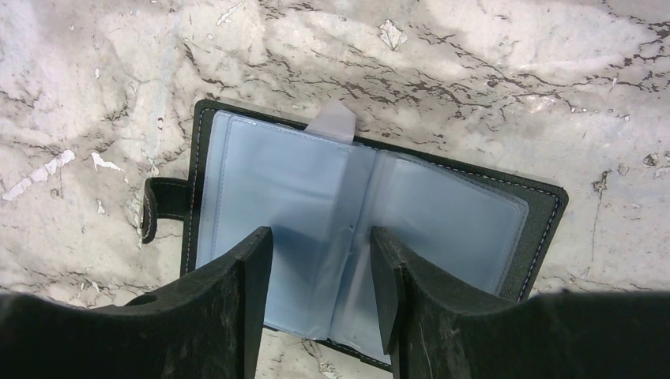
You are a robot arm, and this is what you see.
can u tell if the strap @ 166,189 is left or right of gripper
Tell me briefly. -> left
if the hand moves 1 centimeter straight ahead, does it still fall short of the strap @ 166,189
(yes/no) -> Yes.
